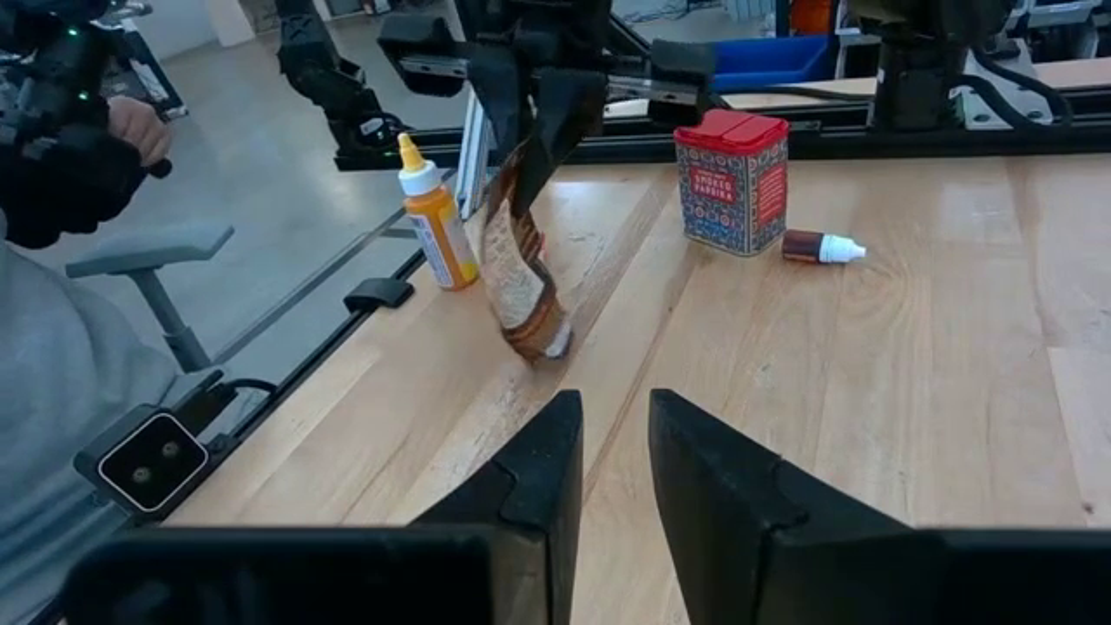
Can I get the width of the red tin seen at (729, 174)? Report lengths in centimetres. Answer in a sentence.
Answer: The real-world width of the red tin seen at (729, 174) is close to 7.1 cm.
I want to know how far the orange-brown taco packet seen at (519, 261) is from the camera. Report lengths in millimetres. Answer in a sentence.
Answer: From where the picture was taken, the orange-brown taco packet seen at (519, 261) is about 312 mm away.
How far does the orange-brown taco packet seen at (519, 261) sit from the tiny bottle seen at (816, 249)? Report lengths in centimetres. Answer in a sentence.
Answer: The distance from the tiny bottle seen at (816, 249) to the orange-brown taco packet seen at (519, 261) is 19.0 cm.
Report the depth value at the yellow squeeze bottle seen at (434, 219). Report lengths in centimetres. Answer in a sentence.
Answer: The camera is separated from the yellow squeeze bottle seen at (434, 219) by 40.4 cm.
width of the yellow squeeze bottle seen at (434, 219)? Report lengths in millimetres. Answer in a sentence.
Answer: The yellow squeeze bottle seen at (434, 219) is roughly 34 mm across.
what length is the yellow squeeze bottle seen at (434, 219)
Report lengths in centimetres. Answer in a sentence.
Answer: The real-world length of the yellow squeeze bottle seen at (434, 219) comes to approximately 11.9 cm.
